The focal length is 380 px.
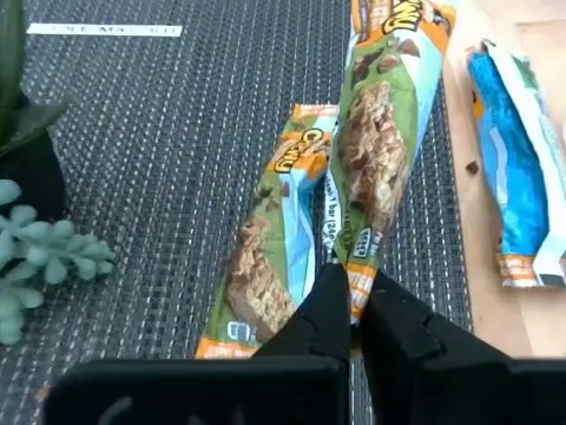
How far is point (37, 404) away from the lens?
0.528 feet

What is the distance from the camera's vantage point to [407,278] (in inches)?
6.63

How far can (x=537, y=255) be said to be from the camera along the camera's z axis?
5.94 inches

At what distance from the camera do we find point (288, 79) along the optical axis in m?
0.226

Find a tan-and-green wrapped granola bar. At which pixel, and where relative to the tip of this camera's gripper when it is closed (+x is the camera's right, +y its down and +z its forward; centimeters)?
[383,130], offset (0.9, -4.2, -0.3)

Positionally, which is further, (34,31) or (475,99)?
(34,31)

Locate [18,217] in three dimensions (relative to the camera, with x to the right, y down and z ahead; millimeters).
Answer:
(-93, 2, 141)

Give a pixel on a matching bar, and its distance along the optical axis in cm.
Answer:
[271,236], 16.1 cm

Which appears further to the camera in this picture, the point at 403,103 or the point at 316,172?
the point at 316,172

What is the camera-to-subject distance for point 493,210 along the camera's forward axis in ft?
0.585

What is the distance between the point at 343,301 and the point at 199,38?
22.1cm

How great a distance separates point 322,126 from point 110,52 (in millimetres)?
152

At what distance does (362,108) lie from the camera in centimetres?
11.1

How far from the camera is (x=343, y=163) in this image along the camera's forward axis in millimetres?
110

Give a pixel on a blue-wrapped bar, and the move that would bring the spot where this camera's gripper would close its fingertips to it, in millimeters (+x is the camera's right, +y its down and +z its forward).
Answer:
(520, 194), offset (86, -27, 54)

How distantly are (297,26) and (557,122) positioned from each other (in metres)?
0.164

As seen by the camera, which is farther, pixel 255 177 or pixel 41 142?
pixel 255 177

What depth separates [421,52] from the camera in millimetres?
110

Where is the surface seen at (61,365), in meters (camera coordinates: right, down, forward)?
(-0.092, 0.064, 0.167)

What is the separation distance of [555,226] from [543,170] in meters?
0.026
